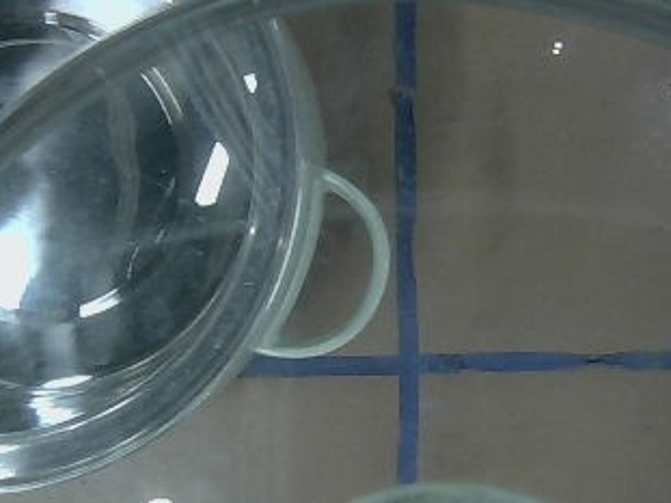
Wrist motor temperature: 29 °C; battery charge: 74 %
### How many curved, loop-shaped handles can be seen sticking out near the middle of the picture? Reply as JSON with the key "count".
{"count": 1}

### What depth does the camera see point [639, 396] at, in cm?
49

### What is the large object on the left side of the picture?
It is a shiny, round, see-through vessel that looks like a glass bowl or pot.

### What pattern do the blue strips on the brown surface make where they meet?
A cross

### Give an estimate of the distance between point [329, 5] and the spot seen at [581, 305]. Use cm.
33

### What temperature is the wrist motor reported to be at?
The wrist motor is reported to be at 29 °C.

